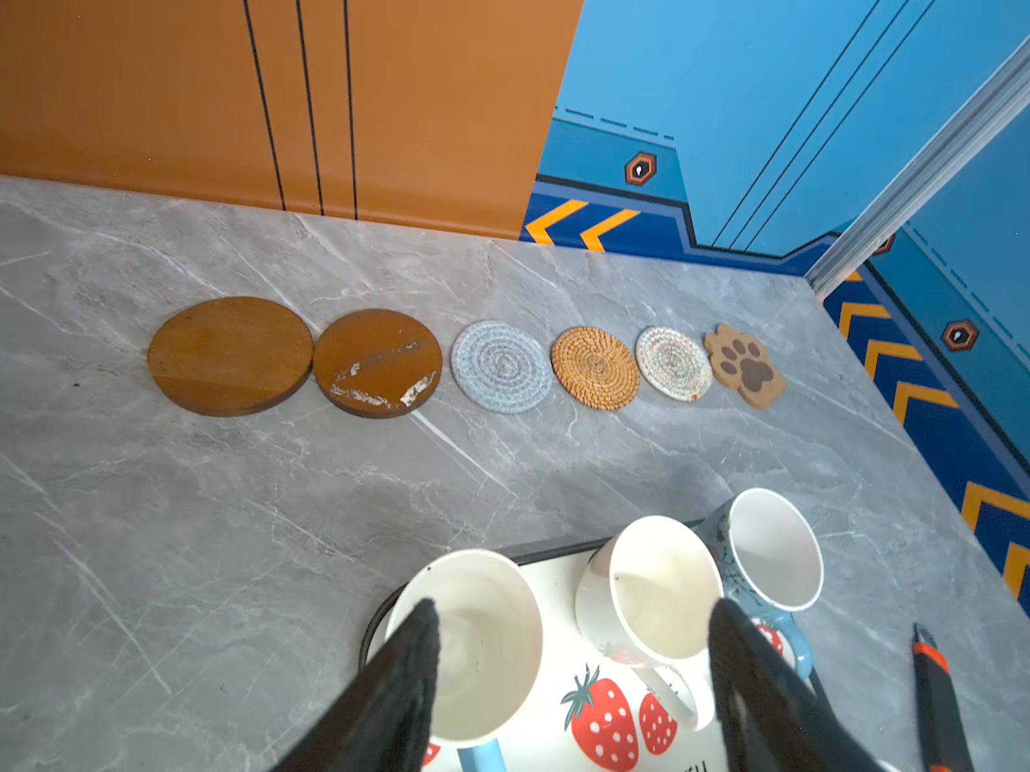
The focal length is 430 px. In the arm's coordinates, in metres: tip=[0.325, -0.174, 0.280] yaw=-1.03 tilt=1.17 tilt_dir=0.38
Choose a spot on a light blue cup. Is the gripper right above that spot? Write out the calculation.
Light blue cup: at (483, 642)
Where the gripper would land: (428, 710)
Gap right in the picture: about 0.027 m
Gap up in the picture: about 0.035 m
Picture right, in the arm's axes = (cos(yaw), sin(yaw)) = (cos(-1.03), sin(-1.03)) = (0.515, -0.857)
Picture up, in the arm's axes = (-sin(yaw), cos(yaw)) = (0.857, 0.515)
Move = gap right * picture right + gap up * picture up = 0.027 * (0.515, -0.857) + 0.035 * (0.857, 0.515) = (0.044, -0.005) m
New position = tip + move = (0.325, -0.174) + (0.044, -0.005) = (0.369, -0.179) m
Distance to move = sqrt(0.044^2 + (-0.005)^2) = 0.044 m
Lined up (within 0.02 m)? 0.044 >= 0.02, so no
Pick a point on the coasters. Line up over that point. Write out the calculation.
Coasters: at (595, 367)
Where the gripper would land: (428, 710)
Gap right in the picture: about 0.123 m
Gap up in the picture: about 0.298 m
Picture right, in the arm's axes = (cos(yaw), sin(yaw)) = (cos(-1.03), sin(-1.03)) = (0.515, -0.857)
Picture up, in the arm's axes = (-sin(yaw), cos(yaw)) = (0.857, 0.515)
Move = gap right * picture right + gap up * picture up = 0.123 * (0.515, -0.857) + 0.298 * (0.857, 0.515) = (0.319, 0.048) m
New position = tip + move = (0.325, -0.174) + (0.319, 0.048) = (0.644, -0.126) m
Distance to move = sqrt(0.319^2 + 0.048^2) = 0.323 m
Lined up already (within 0.02 m)? 0.323 >= 0.02, so no
